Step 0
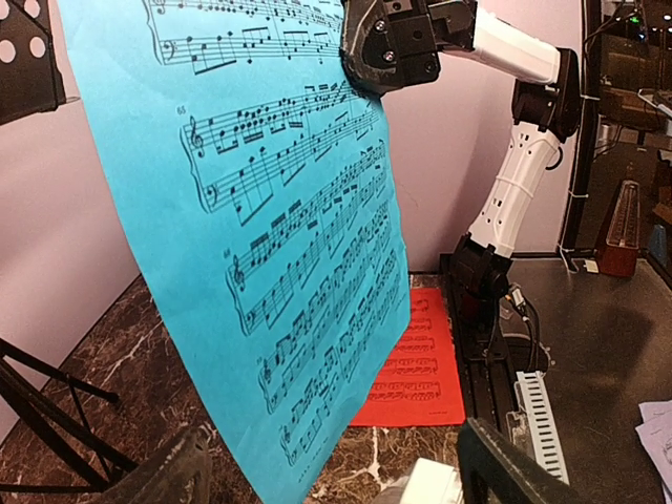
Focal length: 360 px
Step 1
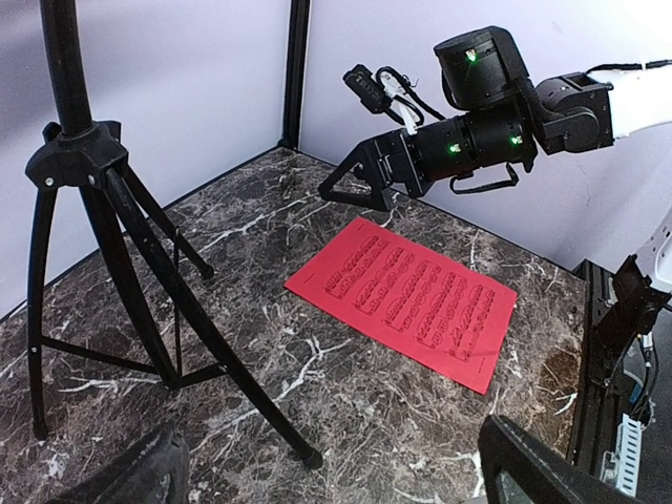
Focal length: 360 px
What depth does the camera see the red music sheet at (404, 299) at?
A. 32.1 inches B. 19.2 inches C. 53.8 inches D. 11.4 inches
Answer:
B
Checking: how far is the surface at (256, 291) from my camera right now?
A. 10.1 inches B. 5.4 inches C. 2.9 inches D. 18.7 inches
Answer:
D
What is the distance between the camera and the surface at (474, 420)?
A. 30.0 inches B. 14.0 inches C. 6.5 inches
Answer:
B
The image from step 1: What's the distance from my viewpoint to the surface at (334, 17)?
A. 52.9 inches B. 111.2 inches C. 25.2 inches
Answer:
C
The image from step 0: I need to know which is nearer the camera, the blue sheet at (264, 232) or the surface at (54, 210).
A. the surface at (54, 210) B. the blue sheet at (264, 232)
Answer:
B
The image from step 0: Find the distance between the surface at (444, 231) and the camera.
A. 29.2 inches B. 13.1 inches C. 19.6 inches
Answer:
A
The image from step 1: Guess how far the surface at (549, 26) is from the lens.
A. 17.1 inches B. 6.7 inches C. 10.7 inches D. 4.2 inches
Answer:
A
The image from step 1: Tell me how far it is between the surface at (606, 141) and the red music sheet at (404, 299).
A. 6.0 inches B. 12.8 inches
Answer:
B
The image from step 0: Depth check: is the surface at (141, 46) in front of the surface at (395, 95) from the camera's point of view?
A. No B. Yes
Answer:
B
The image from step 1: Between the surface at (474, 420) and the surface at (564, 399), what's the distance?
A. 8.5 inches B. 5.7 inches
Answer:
B
